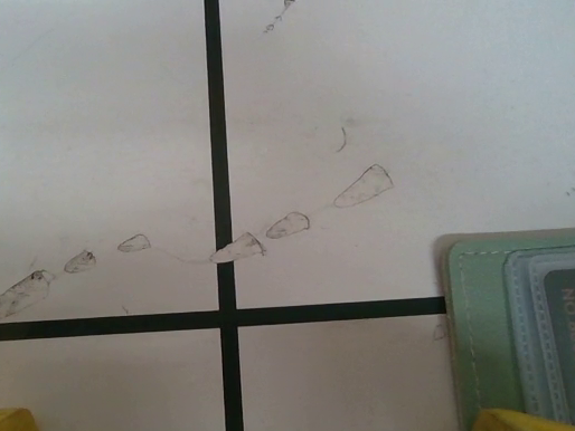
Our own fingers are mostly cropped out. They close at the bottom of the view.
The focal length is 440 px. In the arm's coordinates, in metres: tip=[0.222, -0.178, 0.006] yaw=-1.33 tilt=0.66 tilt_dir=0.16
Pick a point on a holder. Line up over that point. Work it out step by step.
Holder: at (483, 322)
Where the gripper would land: (253, 428)
Error right in the picture ≈ 0.052 m
Error up in the picture ≈ 0.022 m
Picture right, in the arm's axes = (cos(yaw), sin(yaw)) = (cos(-1.33), sin(-1.33)) = (0.238, -0.971)
Picture up, in the arm's axes = (-sin(yaw), cos(yaw)) = (0.971, 0.238)
Move = error right × picture right + error up × picture up = 0.052 × (0.238, -0.971) + 0.022 × (0.971, 0.238) = (0.034, -0.045) m
New position = tip + move = (0.222, -0.178) + (0.034, -0.045) = (0.256, -0.223) m
Distance to move = √(0.034² + (-0.045)²) = 0.056 m
Lined up before moving (within 0.02 m)? 0.056 ≥ 0.02, so no
